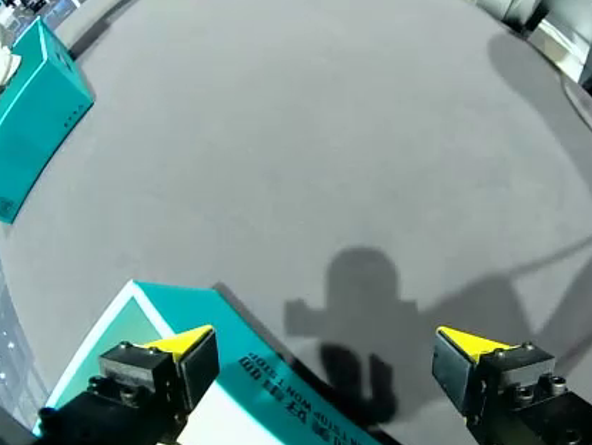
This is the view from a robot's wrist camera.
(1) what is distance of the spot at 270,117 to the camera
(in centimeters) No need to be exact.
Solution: 35 cm
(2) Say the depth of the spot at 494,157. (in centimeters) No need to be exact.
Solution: 30 cm
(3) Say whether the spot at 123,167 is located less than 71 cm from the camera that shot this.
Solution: yes
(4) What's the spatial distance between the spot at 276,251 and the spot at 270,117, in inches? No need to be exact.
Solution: 6 in
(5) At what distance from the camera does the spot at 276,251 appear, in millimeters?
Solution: 309 mm
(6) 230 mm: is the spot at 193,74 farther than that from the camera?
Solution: yes
